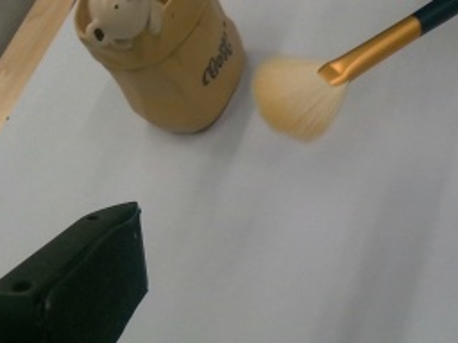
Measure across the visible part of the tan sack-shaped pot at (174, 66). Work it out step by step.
Actual span ≈ 8.2 cm
Edges: (102, 66), (242, 66)
Apparent span = 242 - 102 = 140 px
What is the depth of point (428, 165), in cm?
20.2
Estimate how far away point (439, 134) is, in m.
0.205
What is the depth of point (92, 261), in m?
0.072
